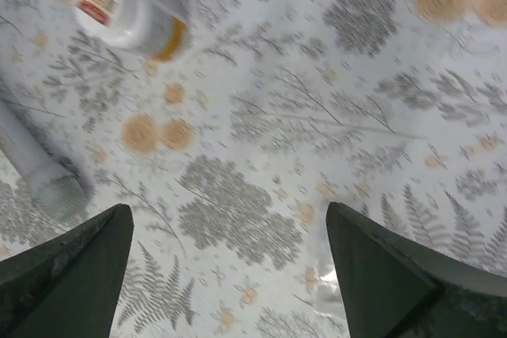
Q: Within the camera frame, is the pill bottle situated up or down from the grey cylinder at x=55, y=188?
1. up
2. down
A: 1. up
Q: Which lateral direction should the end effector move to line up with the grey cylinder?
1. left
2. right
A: 1. left
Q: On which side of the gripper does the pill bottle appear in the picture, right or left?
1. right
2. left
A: 2. left
